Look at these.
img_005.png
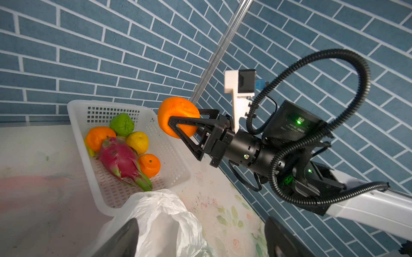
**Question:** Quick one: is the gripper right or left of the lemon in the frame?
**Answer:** Right

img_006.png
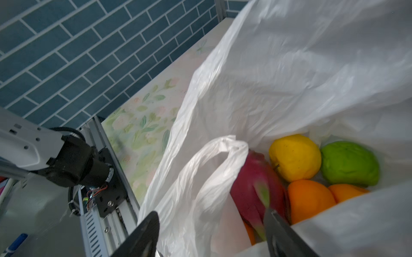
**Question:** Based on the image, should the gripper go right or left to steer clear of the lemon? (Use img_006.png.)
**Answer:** Left

